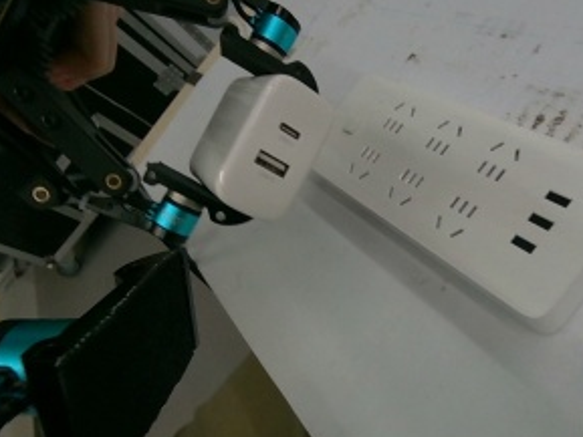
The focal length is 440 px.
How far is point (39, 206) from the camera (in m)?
0.14
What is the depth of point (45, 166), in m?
0.14
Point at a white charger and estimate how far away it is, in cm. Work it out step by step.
Pixel: (269, 125)
Endpoints: (230, 204), (292, 79)
Span in the image = sqrt((292 - 230)**2 + (204 - 79)**2) = 140 px
Actual span ~ 4.5 cm
Distance = focal length * actual span / span in the image = 440 * 4.5 / 140 = 14.1 cm
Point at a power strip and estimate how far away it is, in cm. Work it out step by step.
Pixel: (515, 204)
Endpoints: (429, 250), (517, 127)
Span in the image = sqrt((517 - 429)**2 + (250 - 127)**2) = 151 px
Actual span ~ 8.4 cm
Distance = focal length * actual span / span in the image = 440 * 8.4 / 151 = 24.5 cm
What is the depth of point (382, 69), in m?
0.37
